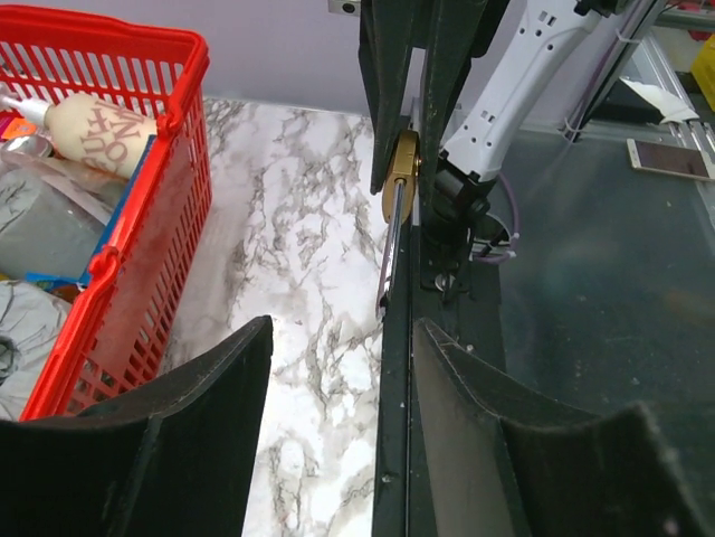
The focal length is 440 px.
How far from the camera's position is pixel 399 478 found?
481 millimetres

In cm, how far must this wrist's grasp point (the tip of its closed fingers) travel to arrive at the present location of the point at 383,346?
41.8

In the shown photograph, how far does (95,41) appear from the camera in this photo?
470 millimetres

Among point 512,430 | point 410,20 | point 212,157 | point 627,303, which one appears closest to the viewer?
point 512,430

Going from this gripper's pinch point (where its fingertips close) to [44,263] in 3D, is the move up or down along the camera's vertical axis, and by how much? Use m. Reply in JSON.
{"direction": "up", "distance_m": 0.029}

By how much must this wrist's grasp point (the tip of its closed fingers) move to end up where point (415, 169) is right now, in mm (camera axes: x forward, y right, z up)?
(24, 28, 60)

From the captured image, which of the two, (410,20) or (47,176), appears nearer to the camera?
(410,20)

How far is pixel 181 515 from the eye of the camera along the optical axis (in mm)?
76

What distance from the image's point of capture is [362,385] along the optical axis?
1.736ft

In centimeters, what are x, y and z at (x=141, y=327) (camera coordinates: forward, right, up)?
(43.2, -21.8, -5.3)

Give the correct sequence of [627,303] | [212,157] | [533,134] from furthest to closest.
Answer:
1. [533,134]
2. [212,157]
3. [627,303]

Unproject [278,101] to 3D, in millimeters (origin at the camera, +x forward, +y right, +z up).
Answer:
(810, -152, 320)

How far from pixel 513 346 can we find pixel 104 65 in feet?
1.957

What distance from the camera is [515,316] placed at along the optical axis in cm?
59.8

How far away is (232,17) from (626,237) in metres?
0.719

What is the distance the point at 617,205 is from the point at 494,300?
312 millimetres

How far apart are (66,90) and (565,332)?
2.321 feet

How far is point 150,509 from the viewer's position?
0.067m

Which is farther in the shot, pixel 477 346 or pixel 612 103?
pixel 612 103

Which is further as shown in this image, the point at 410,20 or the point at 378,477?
the point at 378,477

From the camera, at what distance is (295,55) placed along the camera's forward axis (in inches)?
29.04

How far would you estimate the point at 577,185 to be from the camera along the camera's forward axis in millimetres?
742

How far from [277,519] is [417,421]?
0.185 m

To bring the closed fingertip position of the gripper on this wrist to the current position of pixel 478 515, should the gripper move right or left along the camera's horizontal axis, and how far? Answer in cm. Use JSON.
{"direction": "right", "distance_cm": 2.7}

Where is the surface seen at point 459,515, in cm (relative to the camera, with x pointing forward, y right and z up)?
(8.8, 2.0, -4.9)

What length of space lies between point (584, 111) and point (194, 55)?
652mm

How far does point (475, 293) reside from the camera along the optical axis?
60.8 cm
